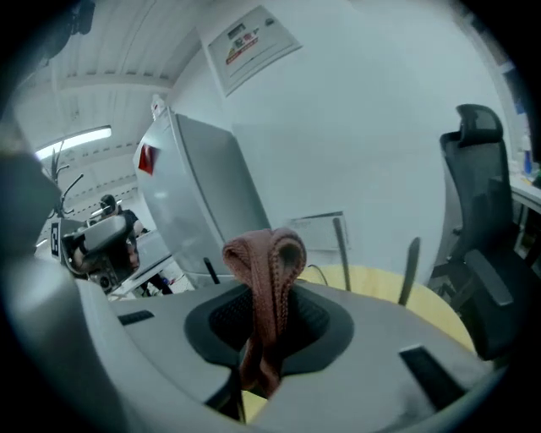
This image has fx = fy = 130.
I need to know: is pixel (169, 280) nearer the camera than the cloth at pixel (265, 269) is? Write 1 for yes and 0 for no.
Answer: 0
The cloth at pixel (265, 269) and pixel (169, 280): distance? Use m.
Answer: 3.026
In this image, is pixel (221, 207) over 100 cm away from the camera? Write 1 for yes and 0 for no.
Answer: 0
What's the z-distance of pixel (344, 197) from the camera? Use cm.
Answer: 50.1
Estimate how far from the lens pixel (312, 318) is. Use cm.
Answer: 6.3
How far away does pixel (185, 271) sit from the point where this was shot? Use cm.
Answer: 72.1
